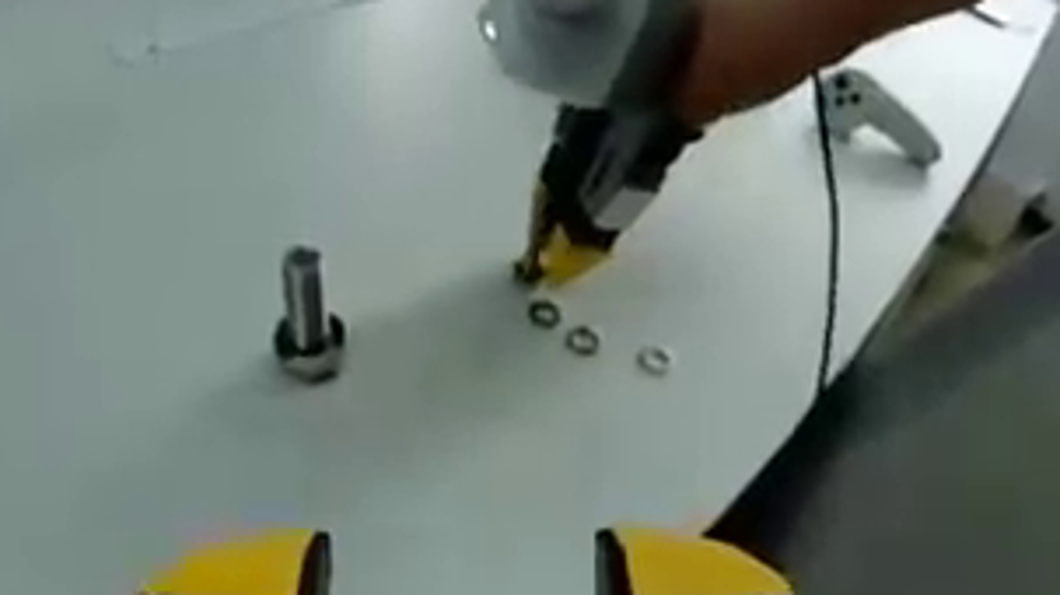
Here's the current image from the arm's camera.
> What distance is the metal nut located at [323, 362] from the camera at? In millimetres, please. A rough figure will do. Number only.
351
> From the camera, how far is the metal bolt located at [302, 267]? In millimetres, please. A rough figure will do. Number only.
325
